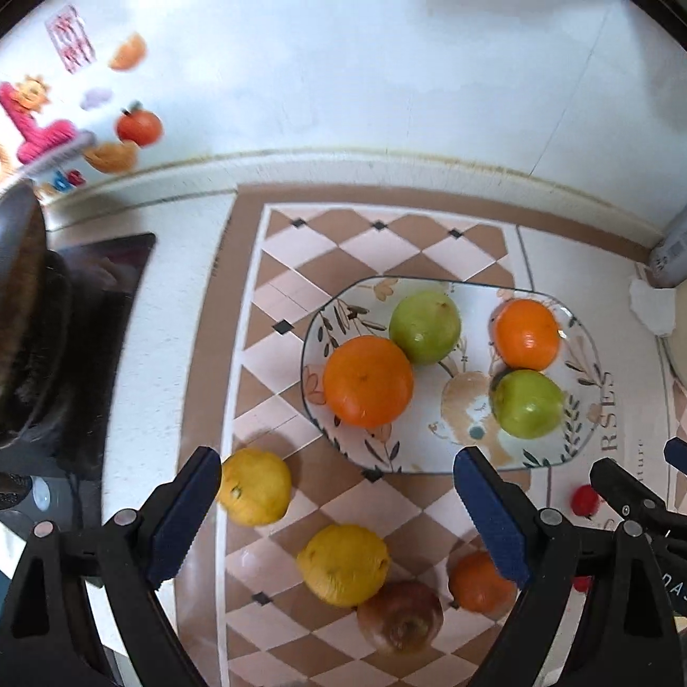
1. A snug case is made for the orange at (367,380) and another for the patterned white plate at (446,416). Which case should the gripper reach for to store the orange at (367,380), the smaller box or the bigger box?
the smaller box
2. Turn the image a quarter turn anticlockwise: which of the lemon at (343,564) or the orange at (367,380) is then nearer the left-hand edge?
the orange
